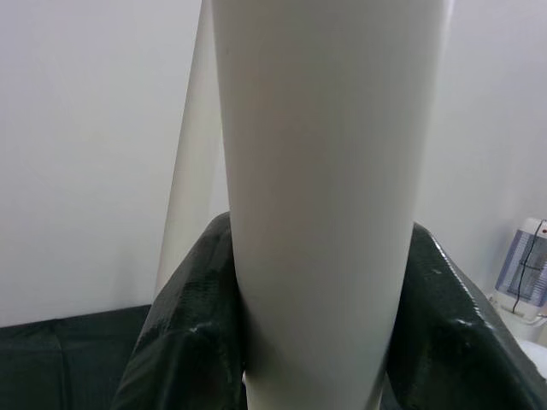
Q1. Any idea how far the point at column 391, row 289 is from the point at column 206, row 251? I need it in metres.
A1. 0.03 metres.

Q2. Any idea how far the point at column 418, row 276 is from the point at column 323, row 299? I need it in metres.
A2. 0.02 metres.

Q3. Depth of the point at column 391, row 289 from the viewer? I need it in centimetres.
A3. 6 centimetres.

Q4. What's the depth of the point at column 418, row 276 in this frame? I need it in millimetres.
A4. 62 millimetres.

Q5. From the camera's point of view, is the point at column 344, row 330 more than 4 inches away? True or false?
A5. False.

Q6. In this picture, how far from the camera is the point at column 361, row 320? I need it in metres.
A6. 0.06 metres.

